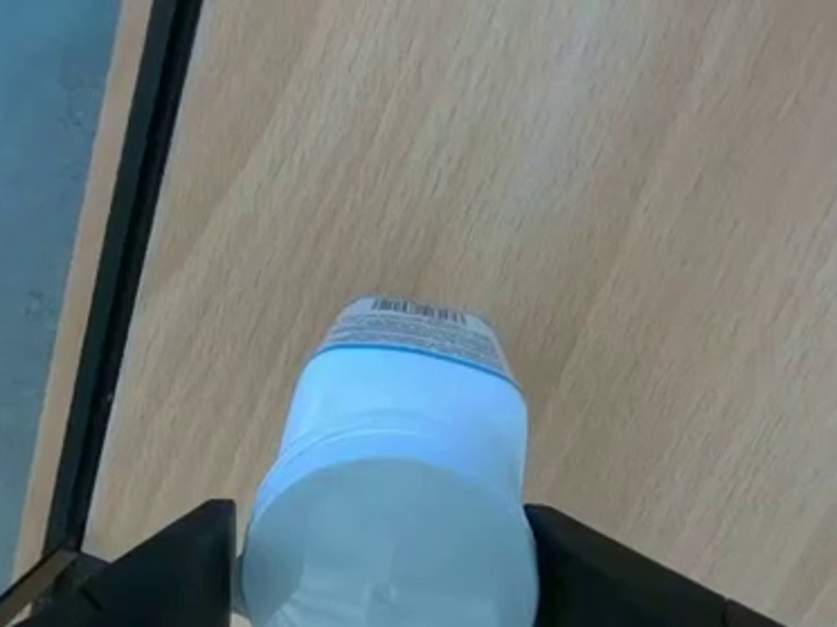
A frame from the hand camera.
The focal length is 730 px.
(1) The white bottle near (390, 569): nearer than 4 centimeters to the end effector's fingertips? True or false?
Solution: true
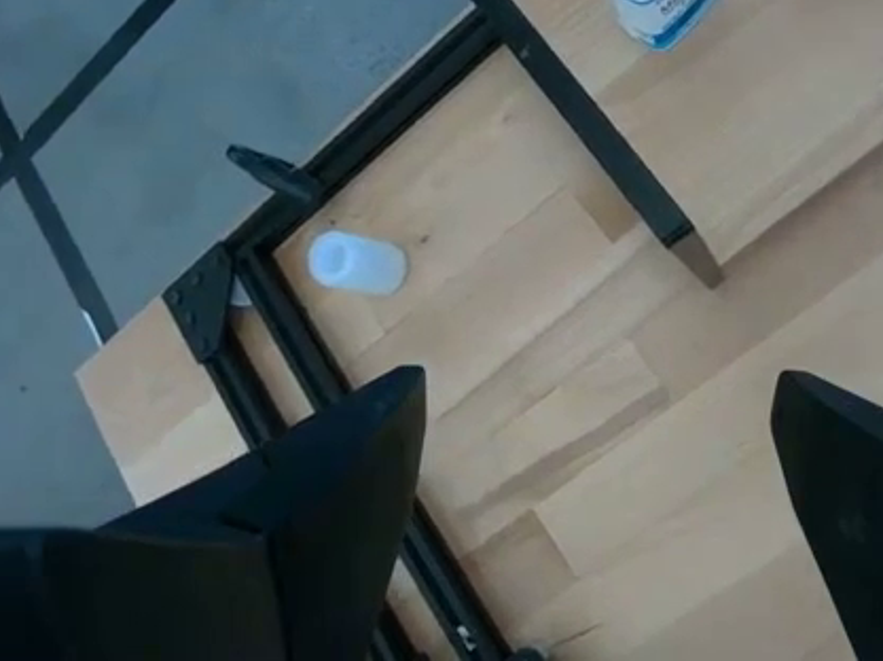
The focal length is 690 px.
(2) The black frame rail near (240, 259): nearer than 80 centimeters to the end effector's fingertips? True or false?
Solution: true
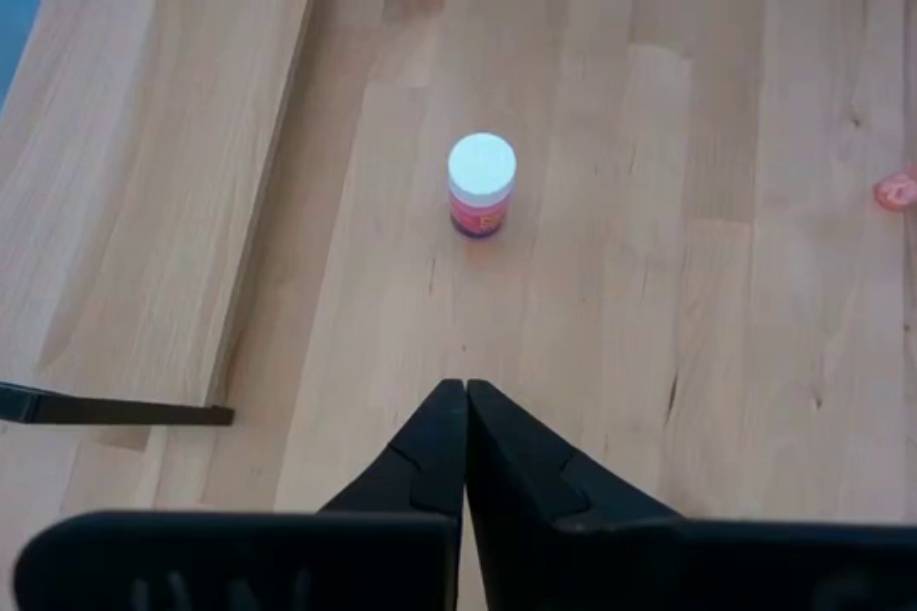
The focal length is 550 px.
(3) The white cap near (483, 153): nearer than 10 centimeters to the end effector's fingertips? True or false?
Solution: false
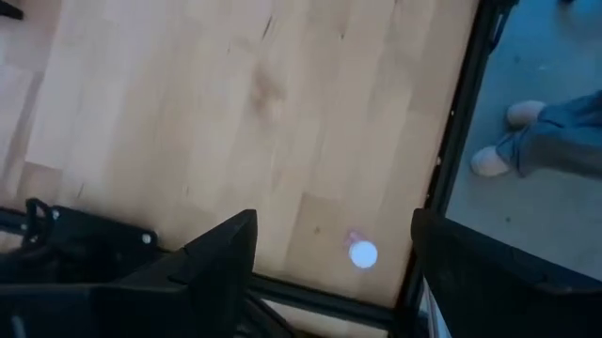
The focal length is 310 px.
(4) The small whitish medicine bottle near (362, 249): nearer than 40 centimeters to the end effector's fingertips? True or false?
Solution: true
